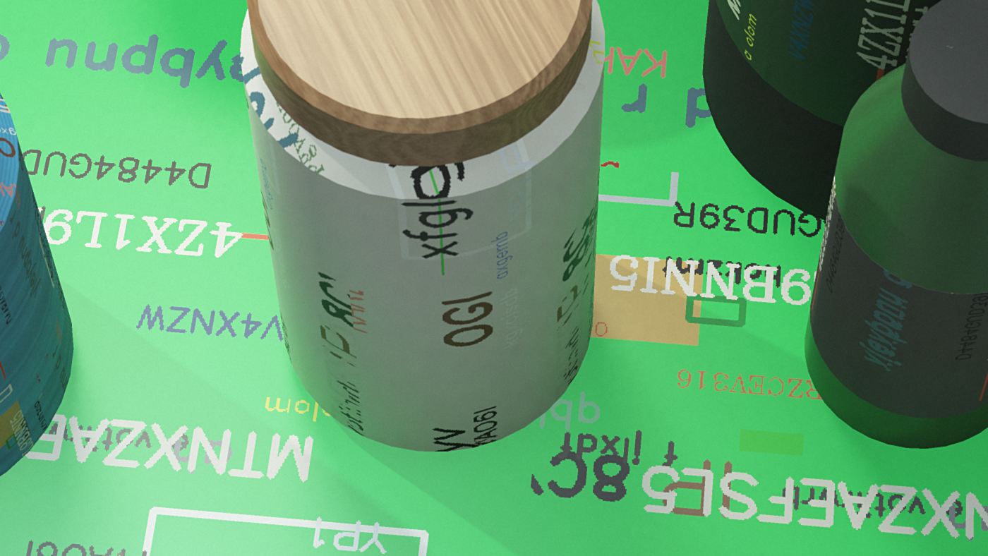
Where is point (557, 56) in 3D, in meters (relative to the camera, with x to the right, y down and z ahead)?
(0.011, -0.040, 0.501)

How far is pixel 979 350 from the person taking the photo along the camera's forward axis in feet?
1.868

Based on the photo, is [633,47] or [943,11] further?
[633,47]

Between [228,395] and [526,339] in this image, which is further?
[228,395]

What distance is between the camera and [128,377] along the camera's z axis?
0.618m

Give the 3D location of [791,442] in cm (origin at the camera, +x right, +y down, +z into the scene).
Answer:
(6.5, 3.6, 60.9)

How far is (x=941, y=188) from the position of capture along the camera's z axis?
20.83 inches

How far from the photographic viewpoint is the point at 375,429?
598 mm

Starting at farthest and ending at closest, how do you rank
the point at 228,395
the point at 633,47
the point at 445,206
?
1. the point at 633,47
2. the point at 228,395
3. the point at 445,206

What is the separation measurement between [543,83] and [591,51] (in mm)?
26

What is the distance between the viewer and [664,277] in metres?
0.629

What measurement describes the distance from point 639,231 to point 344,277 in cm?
11.2

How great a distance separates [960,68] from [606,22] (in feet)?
0.526

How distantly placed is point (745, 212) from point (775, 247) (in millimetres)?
11

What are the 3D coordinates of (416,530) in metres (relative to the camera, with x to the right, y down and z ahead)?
(-0.017, 0.054, 0.599)

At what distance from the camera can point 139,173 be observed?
64.4cm

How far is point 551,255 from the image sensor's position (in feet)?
1.797

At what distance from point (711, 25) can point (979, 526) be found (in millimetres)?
128

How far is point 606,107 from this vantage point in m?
0.652

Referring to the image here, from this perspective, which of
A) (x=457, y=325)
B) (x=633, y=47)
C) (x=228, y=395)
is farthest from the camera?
(x=633, y=47)

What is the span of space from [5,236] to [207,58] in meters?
0.127

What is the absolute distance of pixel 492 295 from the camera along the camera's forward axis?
1.792 ft

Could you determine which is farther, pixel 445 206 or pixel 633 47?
pixel 633 47
